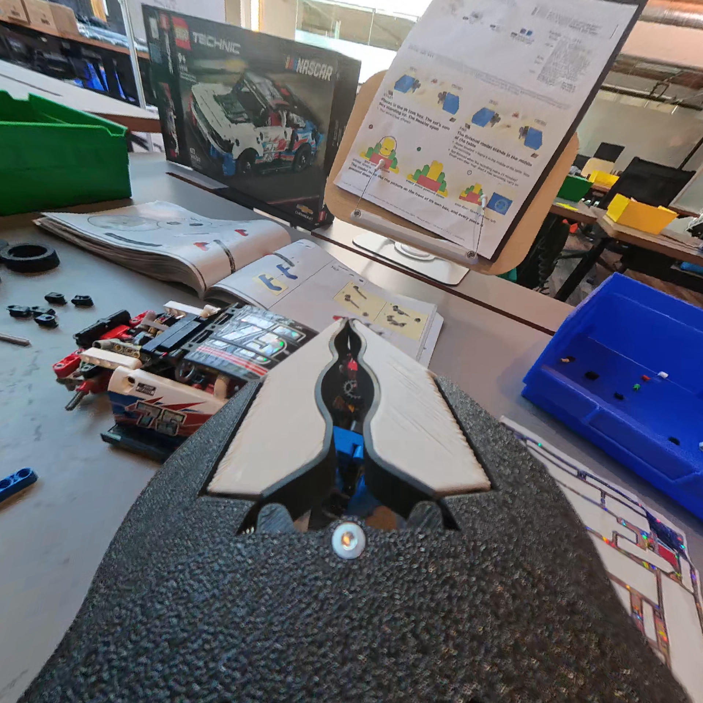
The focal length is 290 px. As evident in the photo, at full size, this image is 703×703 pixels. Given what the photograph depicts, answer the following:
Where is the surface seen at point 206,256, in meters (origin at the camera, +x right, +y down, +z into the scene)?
(-0.166, -0.110, 0.339)

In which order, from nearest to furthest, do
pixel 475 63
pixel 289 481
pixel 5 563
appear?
pixel 289 481 → pixel 5 563 → pixel 475 63

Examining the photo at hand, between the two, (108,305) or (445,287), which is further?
(445,287)

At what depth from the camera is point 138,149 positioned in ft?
2.58

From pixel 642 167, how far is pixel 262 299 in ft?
11.85

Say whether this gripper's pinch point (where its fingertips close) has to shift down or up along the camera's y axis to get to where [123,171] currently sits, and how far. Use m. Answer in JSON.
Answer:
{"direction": "up", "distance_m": 0.276}

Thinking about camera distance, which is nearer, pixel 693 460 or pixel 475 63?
pixel 693 460

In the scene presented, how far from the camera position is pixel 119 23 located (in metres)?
2.83

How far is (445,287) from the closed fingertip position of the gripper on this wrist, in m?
0.42

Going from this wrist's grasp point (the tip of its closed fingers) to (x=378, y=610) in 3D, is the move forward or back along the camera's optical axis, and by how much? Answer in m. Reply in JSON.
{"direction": "back", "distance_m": 0.109}

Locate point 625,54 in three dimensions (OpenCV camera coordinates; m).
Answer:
(4.135, -4.495, 4.456)

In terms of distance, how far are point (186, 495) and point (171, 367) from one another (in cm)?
16.0

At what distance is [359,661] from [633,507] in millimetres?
330

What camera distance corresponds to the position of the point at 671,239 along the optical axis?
1.45 m

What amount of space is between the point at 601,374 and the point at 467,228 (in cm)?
28.0

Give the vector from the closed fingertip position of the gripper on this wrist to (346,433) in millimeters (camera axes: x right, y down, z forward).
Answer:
(-3, 66, 34)

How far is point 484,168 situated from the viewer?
445mm

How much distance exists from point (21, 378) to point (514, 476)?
32.4 centimetres

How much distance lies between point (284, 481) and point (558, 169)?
562mm

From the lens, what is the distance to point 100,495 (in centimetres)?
17.7

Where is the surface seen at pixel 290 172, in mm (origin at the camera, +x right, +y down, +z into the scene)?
(-120, -353, 580)

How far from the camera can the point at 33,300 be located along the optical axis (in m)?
0.28

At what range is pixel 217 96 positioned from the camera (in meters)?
0.58

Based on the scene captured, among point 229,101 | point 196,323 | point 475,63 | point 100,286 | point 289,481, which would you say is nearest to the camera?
point 289,481

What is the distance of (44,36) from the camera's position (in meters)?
2.12

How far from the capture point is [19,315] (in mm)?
261

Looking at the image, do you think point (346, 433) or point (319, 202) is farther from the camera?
point (319, 202)
